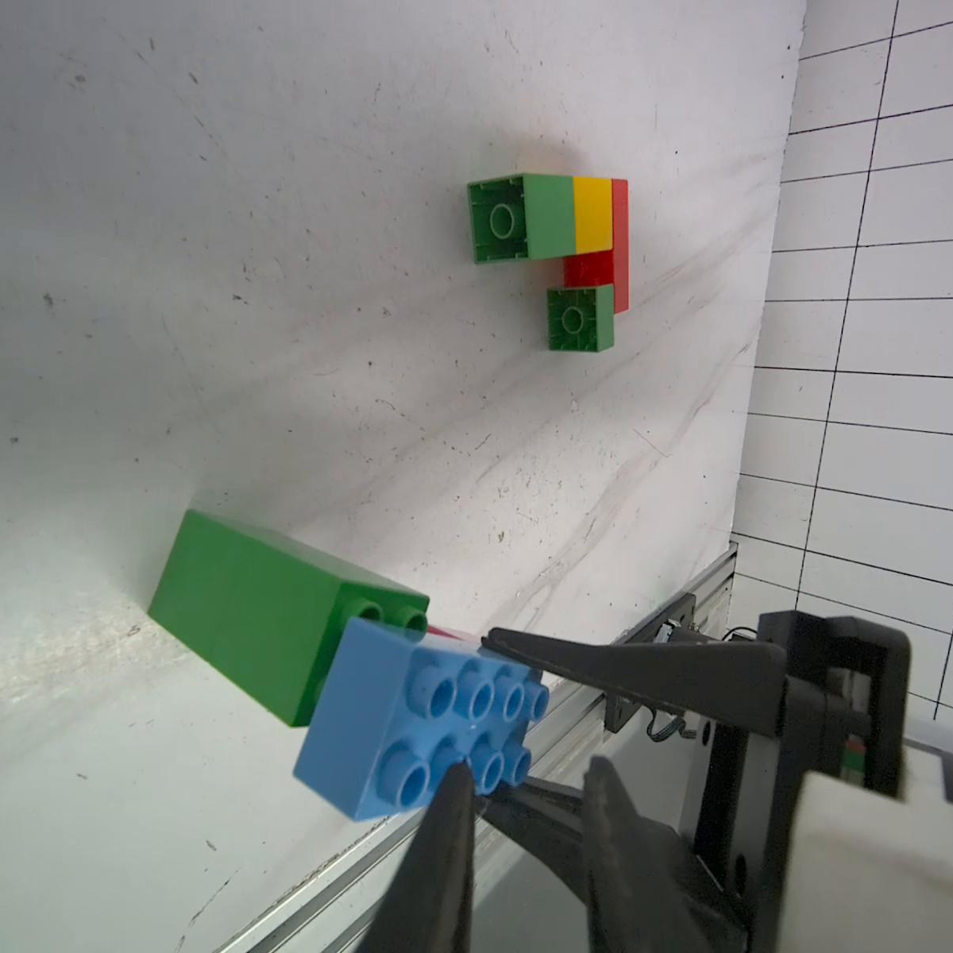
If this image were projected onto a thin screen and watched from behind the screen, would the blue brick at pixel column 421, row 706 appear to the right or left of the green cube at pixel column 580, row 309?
Right

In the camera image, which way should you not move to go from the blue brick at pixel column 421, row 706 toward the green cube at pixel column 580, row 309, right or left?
Left

